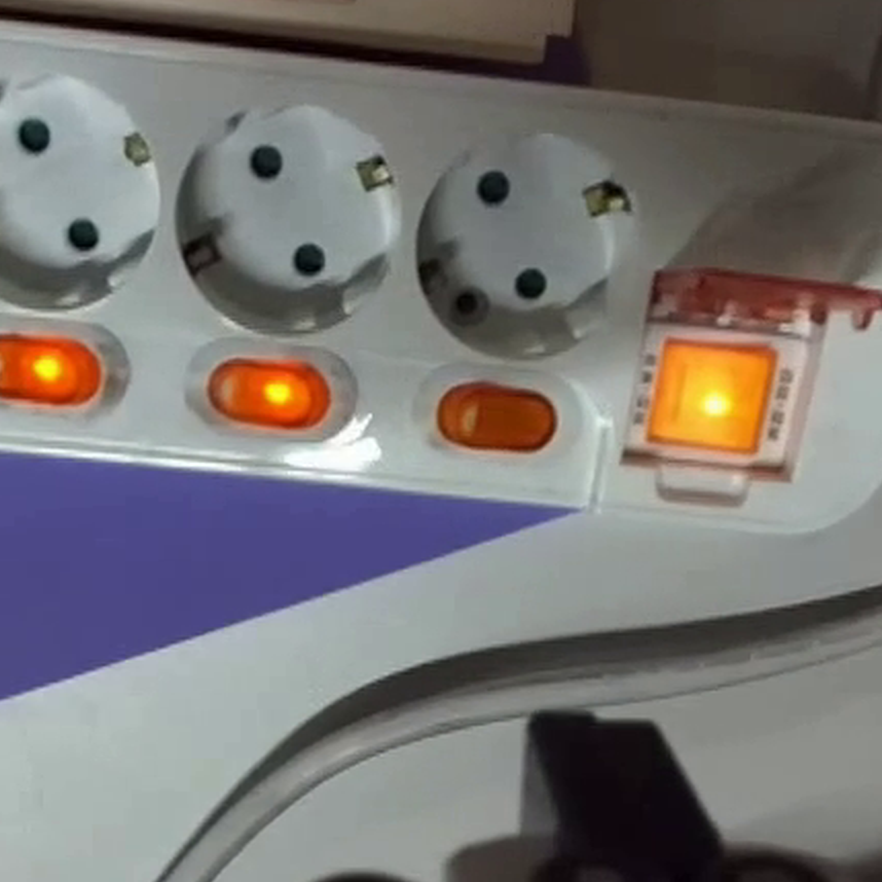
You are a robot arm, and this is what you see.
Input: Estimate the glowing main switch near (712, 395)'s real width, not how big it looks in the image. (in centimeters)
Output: 2.1 centimeters
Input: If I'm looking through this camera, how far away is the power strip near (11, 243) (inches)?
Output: 11.0 inches
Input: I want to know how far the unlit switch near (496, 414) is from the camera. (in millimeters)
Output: 278 millimeters
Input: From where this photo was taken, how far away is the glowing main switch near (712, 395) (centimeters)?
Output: 27.3 centimeters
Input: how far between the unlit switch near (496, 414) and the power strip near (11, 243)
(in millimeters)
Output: 95 millimeters
